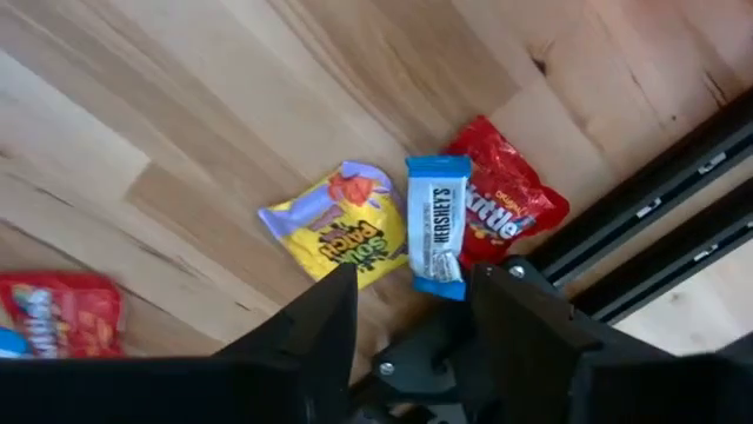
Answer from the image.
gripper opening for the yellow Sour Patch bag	2.9 inches.
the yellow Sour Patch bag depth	8.5 inches.
